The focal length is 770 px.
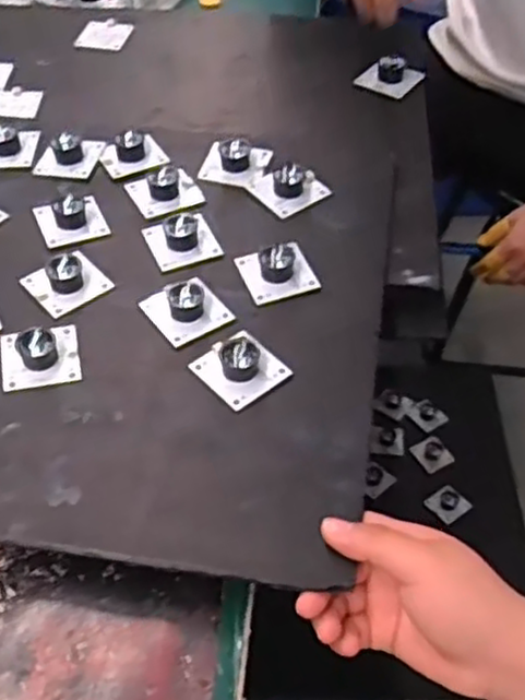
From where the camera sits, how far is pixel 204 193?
0.557 metres

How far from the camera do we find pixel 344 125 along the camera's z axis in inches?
25.18

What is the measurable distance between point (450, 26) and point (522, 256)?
0.355m

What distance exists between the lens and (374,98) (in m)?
0.666

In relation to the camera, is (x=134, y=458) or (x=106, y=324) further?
(x=106, y=324)

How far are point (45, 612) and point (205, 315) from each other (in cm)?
19.7

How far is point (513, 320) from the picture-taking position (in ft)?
5.474

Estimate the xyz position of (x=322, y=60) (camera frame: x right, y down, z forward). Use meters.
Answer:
(0.050, -0.241, 0.713)

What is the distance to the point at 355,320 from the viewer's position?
471mm

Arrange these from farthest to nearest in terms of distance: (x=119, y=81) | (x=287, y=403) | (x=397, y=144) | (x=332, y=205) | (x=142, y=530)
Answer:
(x=119, y=81) → (x=397, y=144) → (x=332, y=205) → (x=287, y=403) → (x=142, y=530)

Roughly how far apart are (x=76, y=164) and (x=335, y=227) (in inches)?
7.63

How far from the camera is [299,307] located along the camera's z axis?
482 millimetres

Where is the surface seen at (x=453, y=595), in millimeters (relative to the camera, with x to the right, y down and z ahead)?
(88, 112, 340)

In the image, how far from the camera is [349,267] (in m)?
0.504

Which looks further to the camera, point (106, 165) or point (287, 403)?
point (106, 165)

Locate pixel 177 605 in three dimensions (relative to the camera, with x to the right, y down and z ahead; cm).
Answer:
(-4.4, 13.2, 37.8)

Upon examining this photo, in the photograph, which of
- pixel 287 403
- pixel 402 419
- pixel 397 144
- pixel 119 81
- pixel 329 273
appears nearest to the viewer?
pixel 287 403

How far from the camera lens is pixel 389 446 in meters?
1.005

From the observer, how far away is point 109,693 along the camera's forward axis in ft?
1.134

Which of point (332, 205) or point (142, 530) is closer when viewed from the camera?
point (142, 530)

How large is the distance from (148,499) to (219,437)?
54mm

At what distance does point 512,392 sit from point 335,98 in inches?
34.52

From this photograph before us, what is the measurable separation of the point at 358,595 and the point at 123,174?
34.7 centimetres
